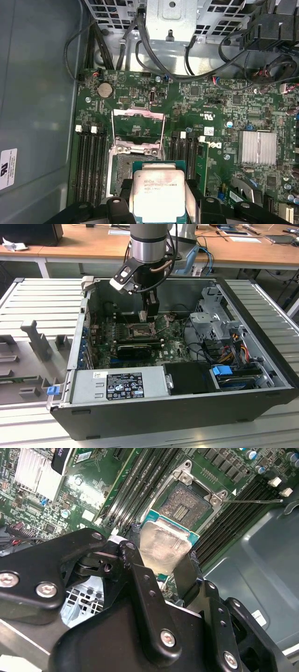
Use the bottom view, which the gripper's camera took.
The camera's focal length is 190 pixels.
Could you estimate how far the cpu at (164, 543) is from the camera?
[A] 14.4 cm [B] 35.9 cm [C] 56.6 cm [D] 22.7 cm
A
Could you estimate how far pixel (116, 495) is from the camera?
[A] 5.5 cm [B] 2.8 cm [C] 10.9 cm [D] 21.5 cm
D
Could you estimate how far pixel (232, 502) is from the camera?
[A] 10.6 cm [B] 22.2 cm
B
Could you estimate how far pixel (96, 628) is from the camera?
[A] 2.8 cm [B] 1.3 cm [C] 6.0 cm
C
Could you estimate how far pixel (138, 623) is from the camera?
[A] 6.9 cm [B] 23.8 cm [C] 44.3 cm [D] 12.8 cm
A
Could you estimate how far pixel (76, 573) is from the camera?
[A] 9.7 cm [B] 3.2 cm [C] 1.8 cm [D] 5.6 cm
A
